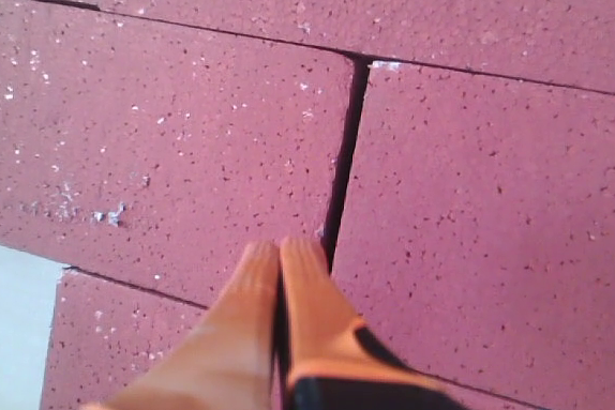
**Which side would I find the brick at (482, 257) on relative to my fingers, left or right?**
Right

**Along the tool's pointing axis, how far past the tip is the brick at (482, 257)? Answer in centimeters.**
7.4 centimeters

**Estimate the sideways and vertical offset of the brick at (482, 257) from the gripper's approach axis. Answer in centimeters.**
Right by 7.8 centimeters / down by 4.3 centimeters

